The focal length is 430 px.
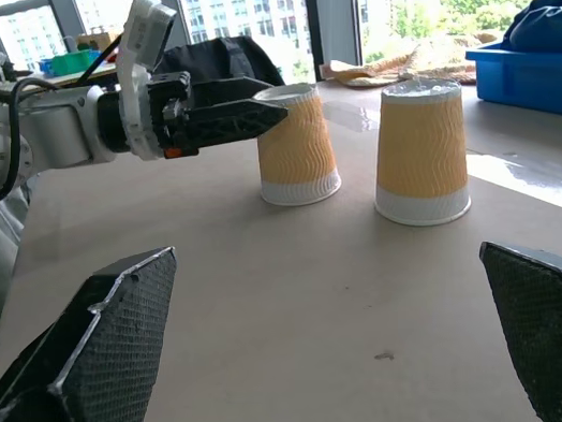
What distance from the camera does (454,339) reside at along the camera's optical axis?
0.637 ft

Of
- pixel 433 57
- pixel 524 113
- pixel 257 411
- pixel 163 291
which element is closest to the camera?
pixel 163 291

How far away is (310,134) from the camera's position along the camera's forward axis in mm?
331

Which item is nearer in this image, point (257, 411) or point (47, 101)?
point (257, 411)

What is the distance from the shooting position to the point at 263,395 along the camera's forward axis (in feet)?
0.619

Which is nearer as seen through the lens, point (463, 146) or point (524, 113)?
point (463, 146)

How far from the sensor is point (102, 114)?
331mm

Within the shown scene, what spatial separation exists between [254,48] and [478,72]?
0.884 metres

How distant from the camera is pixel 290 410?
17.9 cm

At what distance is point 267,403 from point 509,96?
0.454 meters

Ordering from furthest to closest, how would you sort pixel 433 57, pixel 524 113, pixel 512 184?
pixel 433 57
pixel 524 113
pixel 512 184

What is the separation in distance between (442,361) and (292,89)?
24.0cm

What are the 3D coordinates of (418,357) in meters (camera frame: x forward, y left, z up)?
(0.191, -0.063, -0.066)

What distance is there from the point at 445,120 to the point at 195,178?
26.1cm

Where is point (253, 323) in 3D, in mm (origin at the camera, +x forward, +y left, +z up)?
(230, 15, -61)

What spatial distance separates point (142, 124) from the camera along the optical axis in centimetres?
31.2

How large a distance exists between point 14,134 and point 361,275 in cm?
26.2

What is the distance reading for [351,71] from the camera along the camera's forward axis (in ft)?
2.346

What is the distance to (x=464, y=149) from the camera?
28.5cm

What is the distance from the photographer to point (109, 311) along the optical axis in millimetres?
69

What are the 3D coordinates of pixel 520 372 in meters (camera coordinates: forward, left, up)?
(0.084, -0.048, -0.032)

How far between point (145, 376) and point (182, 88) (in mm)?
267

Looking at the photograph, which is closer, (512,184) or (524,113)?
(512,184)
